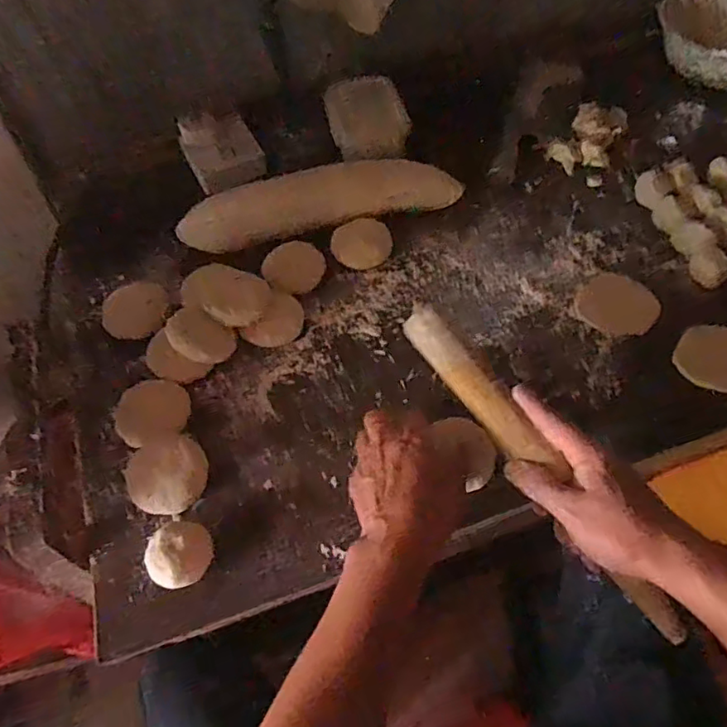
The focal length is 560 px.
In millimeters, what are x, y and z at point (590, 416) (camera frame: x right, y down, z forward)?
(215, 50, 531)

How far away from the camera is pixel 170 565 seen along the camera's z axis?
1.406ft

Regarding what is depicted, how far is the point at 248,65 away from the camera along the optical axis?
68.3 cm

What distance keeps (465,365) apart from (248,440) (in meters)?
0.211

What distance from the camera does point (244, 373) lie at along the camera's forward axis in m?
0.559

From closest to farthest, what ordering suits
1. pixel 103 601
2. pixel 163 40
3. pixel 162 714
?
pixel 103 601, pixel 162 714, pixel 163 40

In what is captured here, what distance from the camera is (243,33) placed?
2.175ft

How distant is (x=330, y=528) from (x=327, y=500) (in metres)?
0.024

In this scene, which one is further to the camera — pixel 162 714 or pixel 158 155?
pixel 158 155

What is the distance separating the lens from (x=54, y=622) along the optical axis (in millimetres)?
589

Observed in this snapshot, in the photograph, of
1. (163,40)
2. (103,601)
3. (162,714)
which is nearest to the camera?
(103,601)

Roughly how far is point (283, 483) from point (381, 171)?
1.234 ft

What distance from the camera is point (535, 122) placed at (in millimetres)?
750

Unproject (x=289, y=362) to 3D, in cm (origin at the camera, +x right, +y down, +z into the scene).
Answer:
(-7.5, -0.1, 56.9)

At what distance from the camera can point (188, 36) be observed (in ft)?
2.143

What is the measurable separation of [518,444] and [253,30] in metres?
0.567

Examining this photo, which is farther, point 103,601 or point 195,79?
point 195,79

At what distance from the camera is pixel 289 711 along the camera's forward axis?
0.316 metres

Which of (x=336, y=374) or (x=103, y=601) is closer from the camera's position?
(x=103, y=601)

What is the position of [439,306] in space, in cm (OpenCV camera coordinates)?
(8.1, -6.1, 60.3)

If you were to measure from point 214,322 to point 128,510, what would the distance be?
0.636ft

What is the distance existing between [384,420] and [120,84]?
20.35 inches

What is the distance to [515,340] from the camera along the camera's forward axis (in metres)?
0.578
